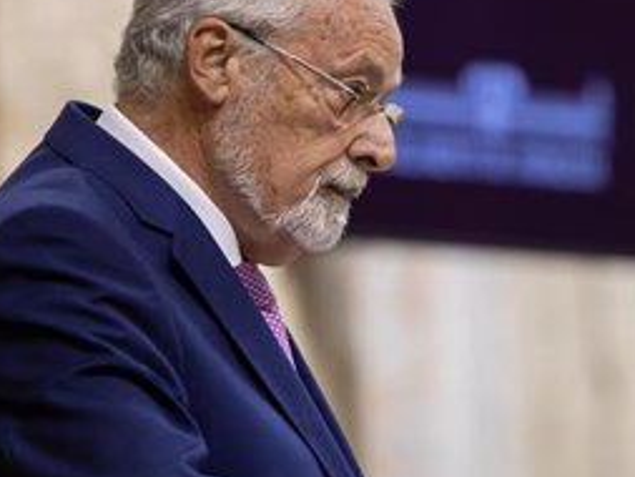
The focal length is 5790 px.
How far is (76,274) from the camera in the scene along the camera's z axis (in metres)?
6.14

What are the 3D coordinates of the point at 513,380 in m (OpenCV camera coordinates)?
(0.58, 0.42, 17.11)

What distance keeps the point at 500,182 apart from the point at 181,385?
8.04 meters

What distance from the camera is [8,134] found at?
37.9 feet

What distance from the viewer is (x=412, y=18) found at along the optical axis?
45.4ft

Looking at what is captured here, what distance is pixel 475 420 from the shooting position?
16679 mm

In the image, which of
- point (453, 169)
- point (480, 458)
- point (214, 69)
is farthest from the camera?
point (480, 458)

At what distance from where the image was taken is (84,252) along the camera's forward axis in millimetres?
6196

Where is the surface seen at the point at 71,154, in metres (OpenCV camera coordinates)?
(-0.28, -0.10, 6.73)

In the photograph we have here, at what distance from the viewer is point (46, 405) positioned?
5.96 m

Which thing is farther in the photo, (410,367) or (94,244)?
(410,367)

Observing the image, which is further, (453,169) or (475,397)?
(475,397)

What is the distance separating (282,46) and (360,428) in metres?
8.99

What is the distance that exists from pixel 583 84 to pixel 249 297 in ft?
25.8

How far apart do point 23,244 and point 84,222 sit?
0.09m

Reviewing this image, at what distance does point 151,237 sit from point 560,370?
1118cm

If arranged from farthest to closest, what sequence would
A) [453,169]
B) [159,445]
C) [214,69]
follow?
[453,169] > [214,69] > [159,445]

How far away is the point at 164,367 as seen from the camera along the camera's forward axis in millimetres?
6169

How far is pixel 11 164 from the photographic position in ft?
37.9

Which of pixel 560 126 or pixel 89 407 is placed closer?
pixel 89 407

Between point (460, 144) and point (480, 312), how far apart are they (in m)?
3.02

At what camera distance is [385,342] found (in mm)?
16189

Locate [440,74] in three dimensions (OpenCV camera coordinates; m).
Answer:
(0.30, -0.40, 13.95)
